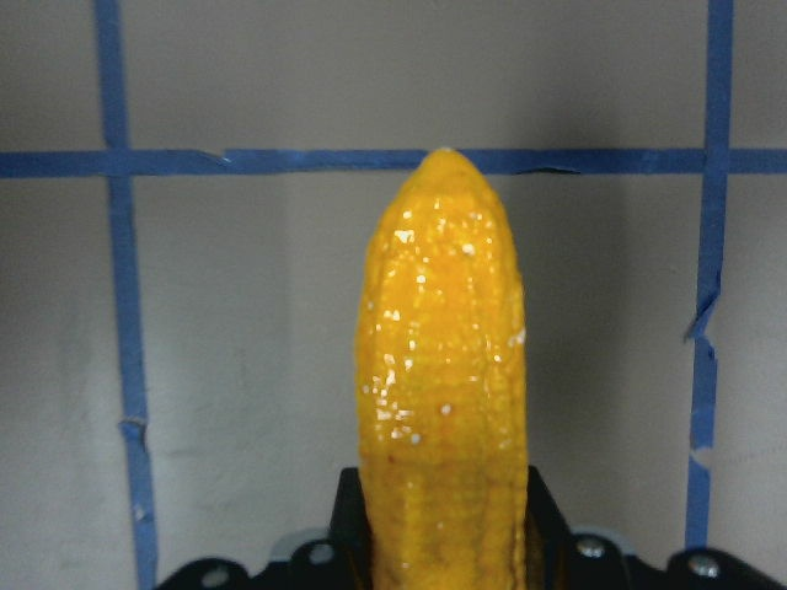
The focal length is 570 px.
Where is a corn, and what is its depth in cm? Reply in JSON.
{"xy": [440, 314], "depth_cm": 13.6}
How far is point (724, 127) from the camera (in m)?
0.223
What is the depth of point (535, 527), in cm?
12.7
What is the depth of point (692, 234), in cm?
22.8
